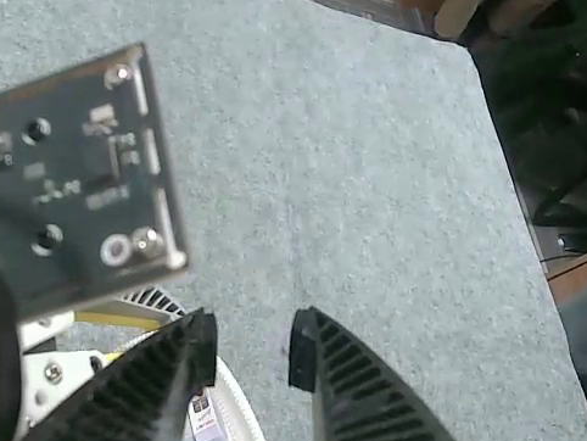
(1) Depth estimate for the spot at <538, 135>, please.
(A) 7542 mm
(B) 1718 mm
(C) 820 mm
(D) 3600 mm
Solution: (B) 1718 mm
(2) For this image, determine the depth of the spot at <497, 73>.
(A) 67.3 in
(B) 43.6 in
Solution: (A) 67.3 in
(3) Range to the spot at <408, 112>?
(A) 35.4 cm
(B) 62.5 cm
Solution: (B) 62.5 cm
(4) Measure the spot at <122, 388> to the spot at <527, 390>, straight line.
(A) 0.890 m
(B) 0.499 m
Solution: (B) 0.499 m
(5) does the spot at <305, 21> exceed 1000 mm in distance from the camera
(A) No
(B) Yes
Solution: (A) No
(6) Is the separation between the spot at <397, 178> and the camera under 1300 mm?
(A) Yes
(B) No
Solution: (A) Yes
